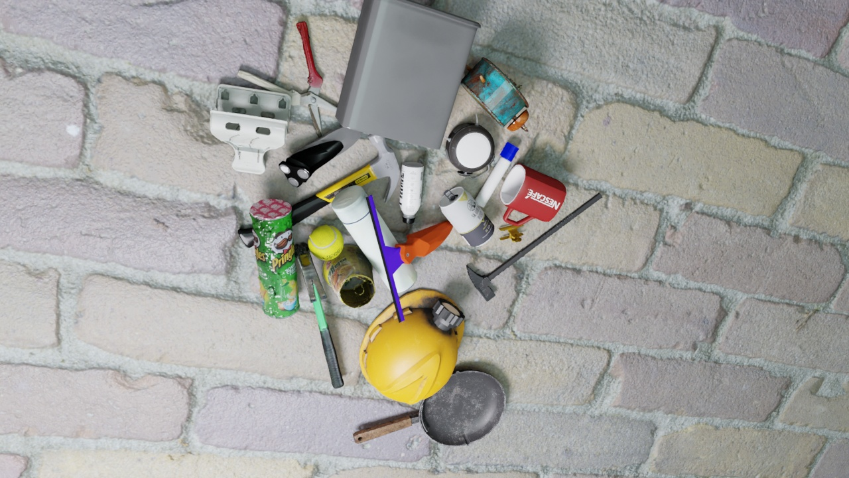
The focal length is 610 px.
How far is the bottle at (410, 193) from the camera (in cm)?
115.4
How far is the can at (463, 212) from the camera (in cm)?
118.4
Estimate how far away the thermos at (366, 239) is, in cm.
114.2
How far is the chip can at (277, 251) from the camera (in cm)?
110.9
